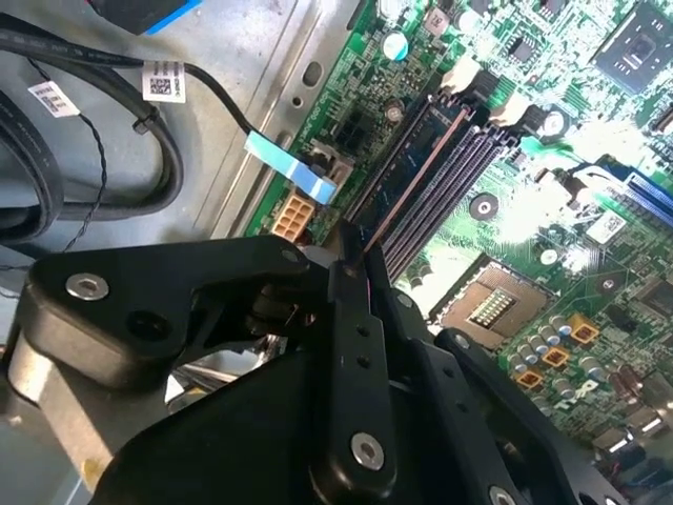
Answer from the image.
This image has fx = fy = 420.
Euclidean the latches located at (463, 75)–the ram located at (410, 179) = 4.2 centimetres
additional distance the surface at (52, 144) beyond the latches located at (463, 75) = 4.4 centimetres
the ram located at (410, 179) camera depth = 15.7 centimetres
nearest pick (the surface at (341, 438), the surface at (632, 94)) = the surface at (341, 438)
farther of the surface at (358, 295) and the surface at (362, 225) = the surface at (362, 225)
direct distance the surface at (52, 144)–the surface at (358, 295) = 15.0 centimetres
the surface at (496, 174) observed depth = 16.2 centimetres
